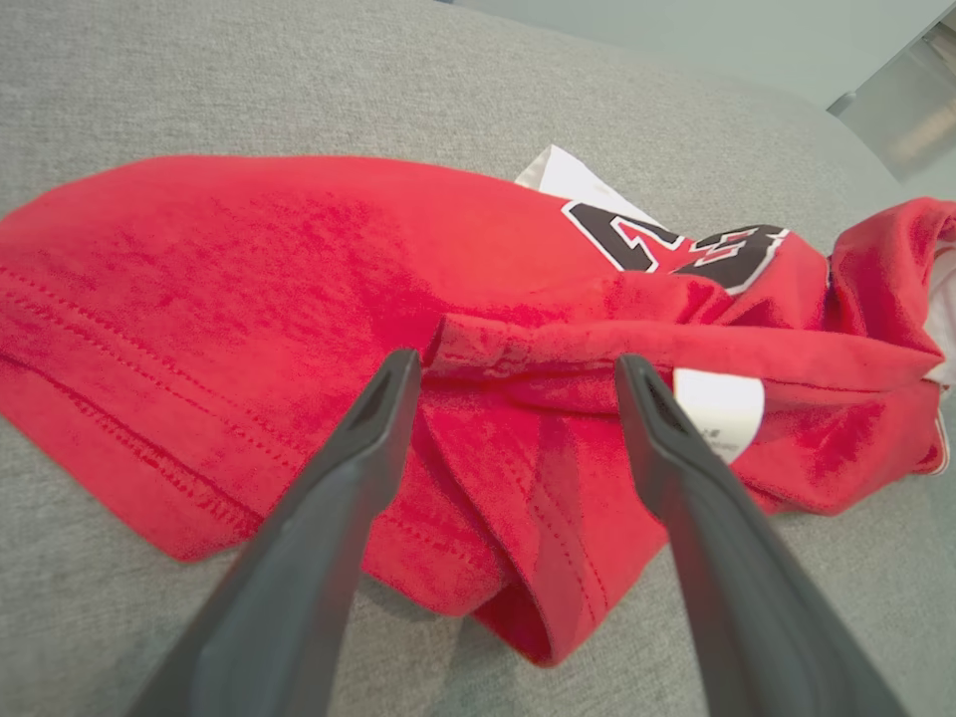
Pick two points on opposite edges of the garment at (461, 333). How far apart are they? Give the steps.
Physical span ~ 12.7 cm
Endpoints: (424, 605), (483, 175)
Span in the image = sqrt((483 - 424)**2 + (605 - 175)**2) = 434 px
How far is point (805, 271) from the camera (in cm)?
17.8
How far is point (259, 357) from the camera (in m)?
0.12
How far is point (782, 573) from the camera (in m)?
0.06
